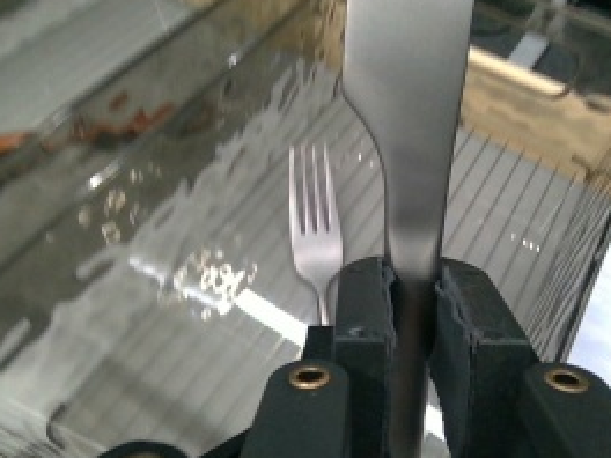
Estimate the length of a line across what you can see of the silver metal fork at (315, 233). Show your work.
True size ≈ 2.5 cm
Opposite edges: (290, 233), (341, 233)
Size in the image = 341 - 290 = 51 px
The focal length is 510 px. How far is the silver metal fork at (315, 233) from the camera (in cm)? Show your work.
Depth = focal length × true size / size in the image = 510 × 2.5 / 51 = 25.0 cm
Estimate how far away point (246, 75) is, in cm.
21.0
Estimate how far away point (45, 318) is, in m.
0.170
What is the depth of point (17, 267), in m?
0.150
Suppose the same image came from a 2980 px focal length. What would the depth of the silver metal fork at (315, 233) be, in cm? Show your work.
Depth = focal length × true size / size in the image = 2980 × 2.5 / 51 = 146.1 cm
